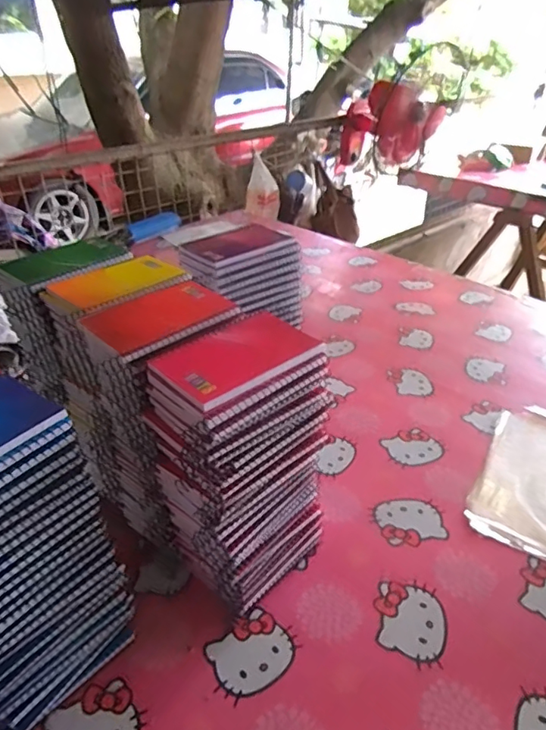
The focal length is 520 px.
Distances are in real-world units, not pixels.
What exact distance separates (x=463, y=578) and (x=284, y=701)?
0.778 ft

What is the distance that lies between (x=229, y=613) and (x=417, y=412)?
1.445 ft

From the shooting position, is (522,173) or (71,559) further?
(522,173)

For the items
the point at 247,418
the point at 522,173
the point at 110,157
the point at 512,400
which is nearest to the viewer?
the point at 247,418

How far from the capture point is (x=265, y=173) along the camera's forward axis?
173.5 centimetres

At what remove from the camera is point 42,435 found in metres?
0.368

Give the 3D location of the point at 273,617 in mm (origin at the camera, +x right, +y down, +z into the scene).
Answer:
(1, 263, 537)

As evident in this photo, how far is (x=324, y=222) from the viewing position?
6.293 ft

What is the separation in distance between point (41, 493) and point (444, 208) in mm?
2690

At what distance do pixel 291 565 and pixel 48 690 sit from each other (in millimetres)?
261

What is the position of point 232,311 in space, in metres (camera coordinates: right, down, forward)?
(-0.039, -0.051, 0.506)

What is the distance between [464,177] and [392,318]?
58.10 inches

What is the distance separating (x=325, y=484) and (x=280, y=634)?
0.709 ft

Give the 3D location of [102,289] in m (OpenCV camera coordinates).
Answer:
(-0.191, -0.084, 0.587)

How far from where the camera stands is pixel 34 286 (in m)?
0.543

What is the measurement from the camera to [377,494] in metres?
0.679

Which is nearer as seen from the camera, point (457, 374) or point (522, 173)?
point (457, 374)

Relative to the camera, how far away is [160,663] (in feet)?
1.630

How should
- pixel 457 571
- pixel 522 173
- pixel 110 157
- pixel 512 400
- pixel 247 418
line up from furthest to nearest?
pixel 522 173 > pixel 110 157 > pixel 512 400 > pixel 457 571 > pixel 247 418

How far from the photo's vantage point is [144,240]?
1.467m

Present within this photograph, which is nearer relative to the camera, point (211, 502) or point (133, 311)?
point (211, 502)

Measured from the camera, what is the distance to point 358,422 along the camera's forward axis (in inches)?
31.68

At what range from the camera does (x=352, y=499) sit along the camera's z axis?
0.670 meters
